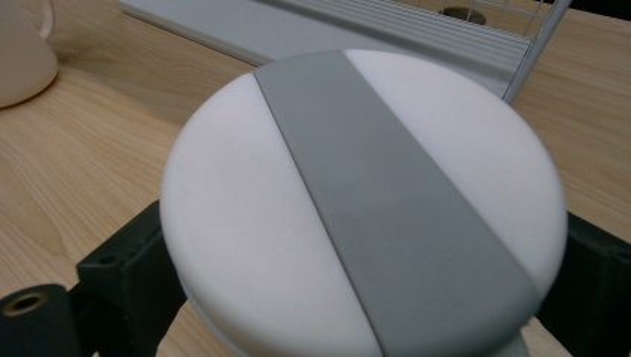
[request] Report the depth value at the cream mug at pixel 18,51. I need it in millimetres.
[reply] 242
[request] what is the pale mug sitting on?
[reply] it's sitting on the wooden tabletop.
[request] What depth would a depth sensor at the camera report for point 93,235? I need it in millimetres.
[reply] 184
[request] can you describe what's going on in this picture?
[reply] a round white object with a wide grey stripe across its top fills the middle of the view, with black gripper parts on both sides of it. it's above a light wood-grain surface. behind it there's a long grey piece with a wire grid, and part of a pale mug shows at the left edge.
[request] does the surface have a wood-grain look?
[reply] yes, it has a light wood grain.
